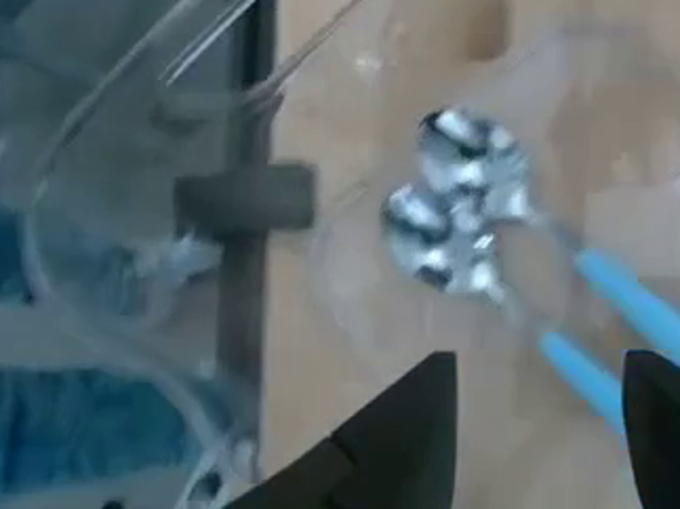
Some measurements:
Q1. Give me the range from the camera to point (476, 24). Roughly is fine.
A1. The z-distance from the camera to point (476, 24) is 0.24m.

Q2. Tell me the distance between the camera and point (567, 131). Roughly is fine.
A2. Point (567, 131) lies at roughly 0.22m from the camera.

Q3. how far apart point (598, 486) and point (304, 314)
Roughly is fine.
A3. In the real scene, point (598, 486) and point (304, 314) are separated by 0.12m, point to point.

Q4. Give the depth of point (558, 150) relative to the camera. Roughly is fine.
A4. Point (558, 150) has a depth from the camera of 0.22m.

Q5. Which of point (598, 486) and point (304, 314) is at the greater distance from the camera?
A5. Of point (598, 486) and point (304, 314), the more distant from the viewpoint is point (304, 314).

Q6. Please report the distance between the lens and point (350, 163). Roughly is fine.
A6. Relative to the camera, point (350, 163) sits at a depth of 0.26m.

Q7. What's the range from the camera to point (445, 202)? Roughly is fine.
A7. The picture puts point (445, 202) at a depth of 0.23m.

